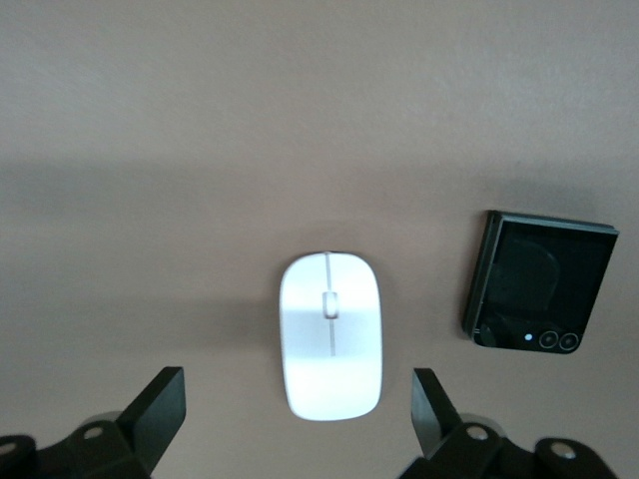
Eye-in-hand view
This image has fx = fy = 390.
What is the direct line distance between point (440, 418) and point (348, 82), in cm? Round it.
17 centimeters.

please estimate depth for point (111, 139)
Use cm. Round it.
21 centimeters.

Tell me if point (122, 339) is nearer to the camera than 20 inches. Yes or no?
Yes.

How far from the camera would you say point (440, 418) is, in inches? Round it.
5 inches.

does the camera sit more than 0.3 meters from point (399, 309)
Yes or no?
No.

